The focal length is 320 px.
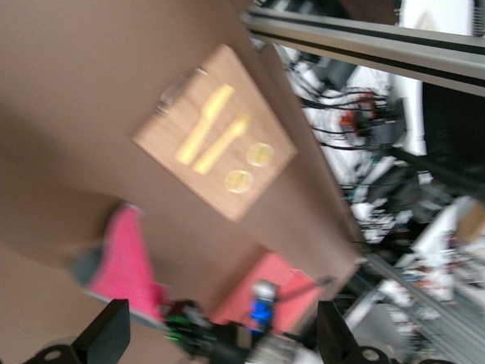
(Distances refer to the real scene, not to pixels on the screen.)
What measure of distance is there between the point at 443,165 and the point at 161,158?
83.8 centimetres

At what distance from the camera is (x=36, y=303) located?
59.3 centimetres

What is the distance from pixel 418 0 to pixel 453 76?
0.635 metres

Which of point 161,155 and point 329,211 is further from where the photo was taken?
point 329,211

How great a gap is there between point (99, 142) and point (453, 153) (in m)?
0.986

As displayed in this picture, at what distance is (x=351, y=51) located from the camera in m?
0.433

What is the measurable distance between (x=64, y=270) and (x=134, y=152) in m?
0.262

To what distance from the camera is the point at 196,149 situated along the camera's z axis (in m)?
0.645

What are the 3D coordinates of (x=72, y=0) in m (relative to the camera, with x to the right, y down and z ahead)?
(-0.225, -0.240, 0.422)

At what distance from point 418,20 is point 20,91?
0.937 m

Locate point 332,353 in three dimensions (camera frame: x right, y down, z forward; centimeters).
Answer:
(3.4, 6.6, 12.1)

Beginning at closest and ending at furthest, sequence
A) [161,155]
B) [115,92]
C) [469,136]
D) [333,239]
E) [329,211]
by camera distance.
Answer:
[115,92] → [161,155] → [469,136] → [329,211] → [333,239]

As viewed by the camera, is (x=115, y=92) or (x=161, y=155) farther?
(x=161, y=155)

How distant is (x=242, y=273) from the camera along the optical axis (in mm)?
941

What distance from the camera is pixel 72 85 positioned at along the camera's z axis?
468mm

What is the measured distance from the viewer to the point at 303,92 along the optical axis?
29.65 inches

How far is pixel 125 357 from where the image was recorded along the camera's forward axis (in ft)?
2.646

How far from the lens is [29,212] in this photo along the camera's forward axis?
511 millimetres

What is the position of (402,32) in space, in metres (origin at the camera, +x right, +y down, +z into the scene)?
(0.196, -0.183, 0.388)

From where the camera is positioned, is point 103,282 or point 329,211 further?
point 329,211

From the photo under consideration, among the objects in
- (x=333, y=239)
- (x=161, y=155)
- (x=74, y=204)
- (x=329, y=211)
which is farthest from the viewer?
(x=333, y=239)

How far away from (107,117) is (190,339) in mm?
397

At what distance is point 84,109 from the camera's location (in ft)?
1.614
